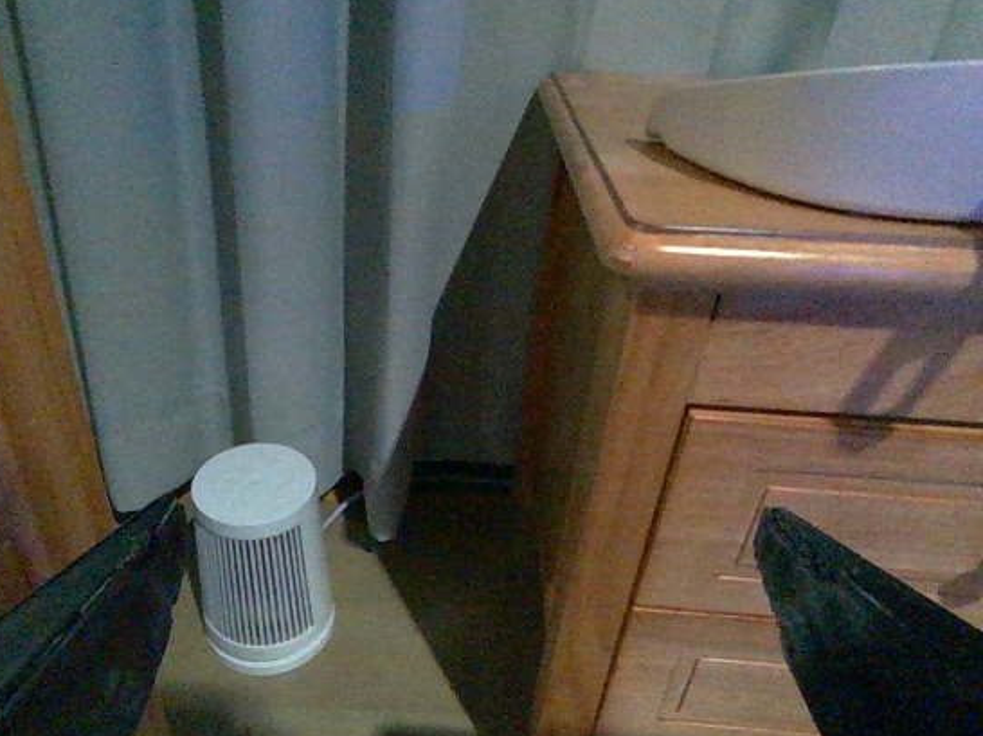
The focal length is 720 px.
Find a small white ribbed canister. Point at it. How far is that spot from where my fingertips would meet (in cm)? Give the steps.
Where the fingertips would meet: pixel (470, 528), depth ≈ 10.2 cm
Small white ribbed canister: pixel (269, 609), depth ≈ 69.7 cm
Ahead = object depth − fingertip depth = 69.7 − 10.2 = 59.5 cm
Right of the fingertips ≈ -14.3 cm
Down from the fingertips ≈ 20.5 cm
Distance = √(ahead² + right² + down²) = √(59.5² + (-14.3)² + 20.5²) = 64.5 cm
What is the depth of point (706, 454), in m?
0.392
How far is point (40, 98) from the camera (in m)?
0.580
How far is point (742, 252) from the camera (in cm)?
31.5
